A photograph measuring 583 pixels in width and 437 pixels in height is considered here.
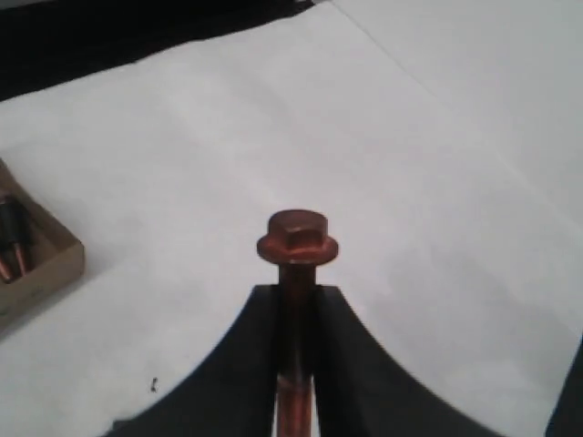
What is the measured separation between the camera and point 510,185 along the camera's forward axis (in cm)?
59.6

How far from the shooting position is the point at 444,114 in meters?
0.625

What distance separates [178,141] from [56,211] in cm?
12.9

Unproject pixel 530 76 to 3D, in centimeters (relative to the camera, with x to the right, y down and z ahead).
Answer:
(28.4, -14.6, 54.1)

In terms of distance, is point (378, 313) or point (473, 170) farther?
point (473, 170)

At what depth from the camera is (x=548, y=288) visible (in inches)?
20.74

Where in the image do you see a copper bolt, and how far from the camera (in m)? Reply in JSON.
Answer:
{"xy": [297, 242], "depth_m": 0.102}

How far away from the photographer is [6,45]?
42.7 cm

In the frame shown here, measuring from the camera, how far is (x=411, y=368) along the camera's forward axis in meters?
0.408

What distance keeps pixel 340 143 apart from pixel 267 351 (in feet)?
1.494

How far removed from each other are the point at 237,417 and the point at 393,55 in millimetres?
647

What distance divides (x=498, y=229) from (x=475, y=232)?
3.6cm

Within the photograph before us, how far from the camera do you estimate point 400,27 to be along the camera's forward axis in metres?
0.621

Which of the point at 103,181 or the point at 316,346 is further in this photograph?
the point at 103,181

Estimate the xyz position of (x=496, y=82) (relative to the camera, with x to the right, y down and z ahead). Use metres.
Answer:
(0.257, -0.147, 0.572)

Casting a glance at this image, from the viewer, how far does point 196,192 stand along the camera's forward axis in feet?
1.404

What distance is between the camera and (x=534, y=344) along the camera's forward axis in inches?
18.79

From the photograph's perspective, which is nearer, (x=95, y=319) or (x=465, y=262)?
(x=95, y=319)
